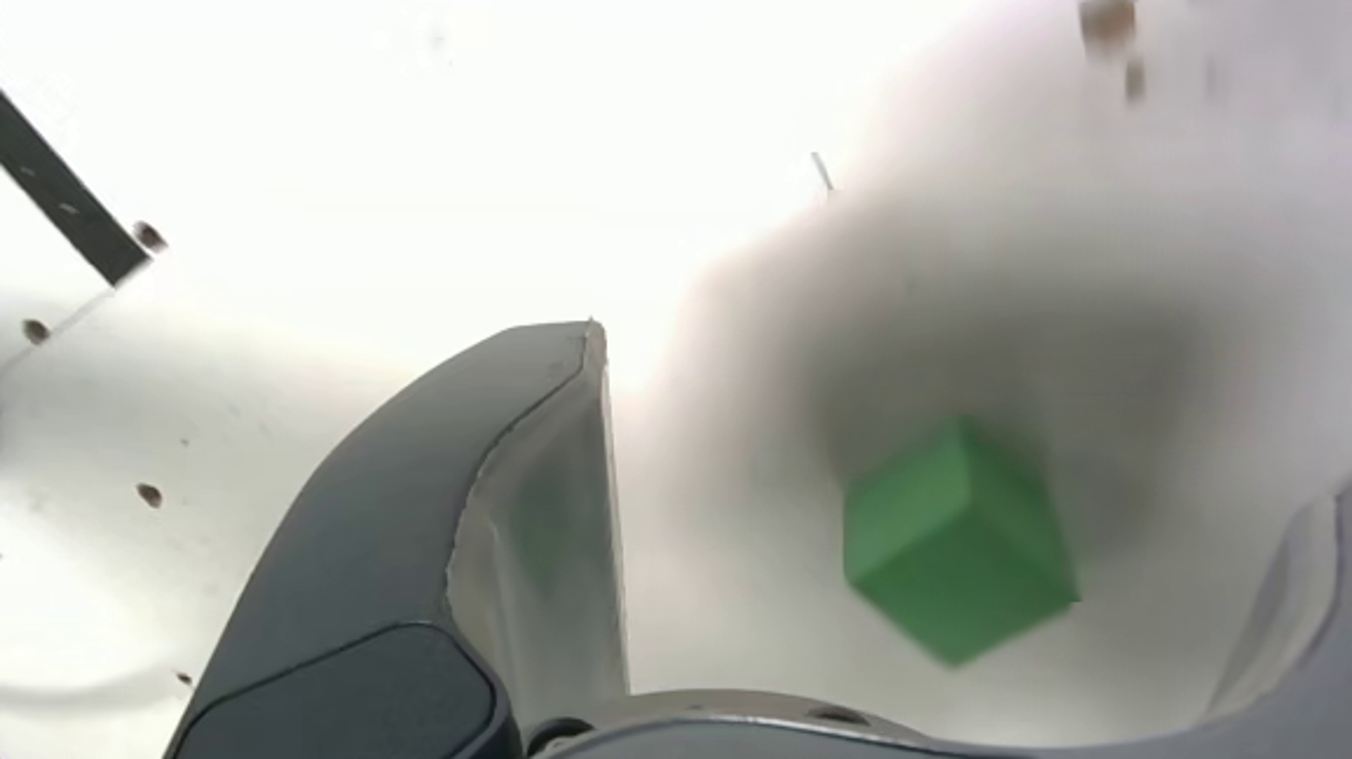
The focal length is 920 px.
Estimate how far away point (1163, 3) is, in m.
0.183
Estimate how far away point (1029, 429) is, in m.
0.239
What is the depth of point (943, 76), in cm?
19.9
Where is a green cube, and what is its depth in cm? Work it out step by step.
Position in the image: (954, 537)
Opposite edges: (898, 457), (1013, 636)
Span in the image = √((1013 − 898)² + (636 − 457)²) = 213 px
Actual span ≈ 5.3 cm
Depth = focal length × actual span / span in the image = 920 × 5.3 / 213 = 22.9 cm
